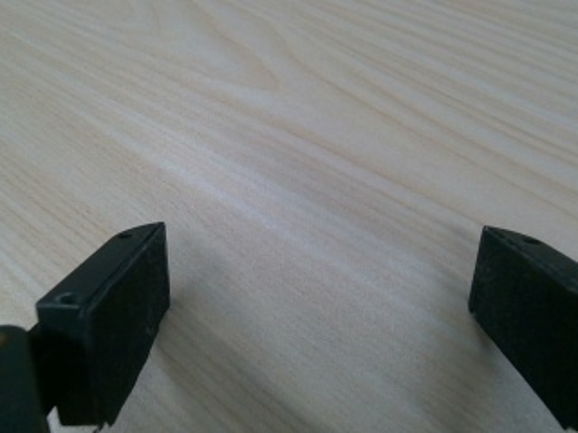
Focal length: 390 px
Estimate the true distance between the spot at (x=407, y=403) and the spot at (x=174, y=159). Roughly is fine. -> ~0.10m.
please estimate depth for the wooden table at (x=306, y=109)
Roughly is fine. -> ~0.14m.
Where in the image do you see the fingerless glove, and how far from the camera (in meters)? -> Fingerless glove not found.
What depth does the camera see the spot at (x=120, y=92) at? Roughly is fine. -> ~0.14m.
